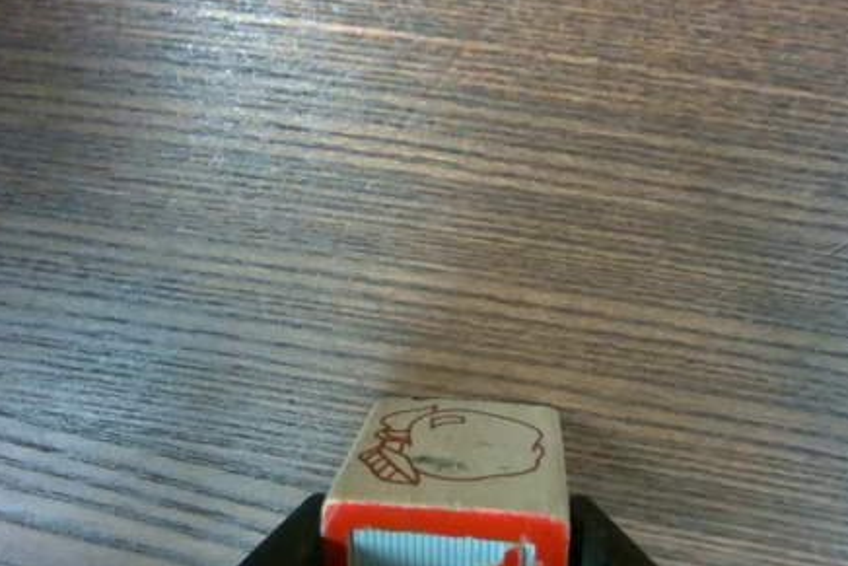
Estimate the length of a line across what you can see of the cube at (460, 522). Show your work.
True size ~ 2.9 cm
Edges: (321, 522), (566, 522)
Size in the image = 566 - 321 = 245 px
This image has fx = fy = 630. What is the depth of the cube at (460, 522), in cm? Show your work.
Depth = focal length * true size / size in the image = 630 * 2.9 / 245 = 7.5 cm
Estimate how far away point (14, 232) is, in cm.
10.4
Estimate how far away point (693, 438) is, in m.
0.10
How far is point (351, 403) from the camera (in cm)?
10.6
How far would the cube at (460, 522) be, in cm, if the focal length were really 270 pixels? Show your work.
Depth = focal length * true size / size in the image = 270 * 2.9 / 245 = 3.2 cm
